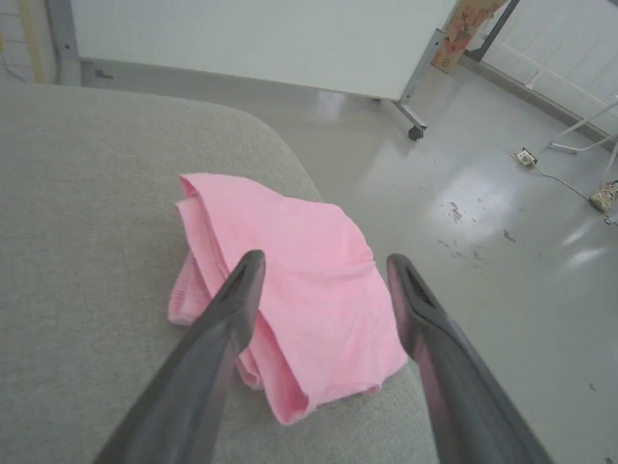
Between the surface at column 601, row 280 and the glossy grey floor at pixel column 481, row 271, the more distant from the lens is the surface at column 601, row 280.
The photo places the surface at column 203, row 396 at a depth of 6.4 centimeters.
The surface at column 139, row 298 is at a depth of 19.2 centimeters.
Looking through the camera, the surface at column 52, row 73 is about 75.2 centimeters away.
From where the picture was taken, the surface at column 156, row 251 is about 21.8 centimeters away.
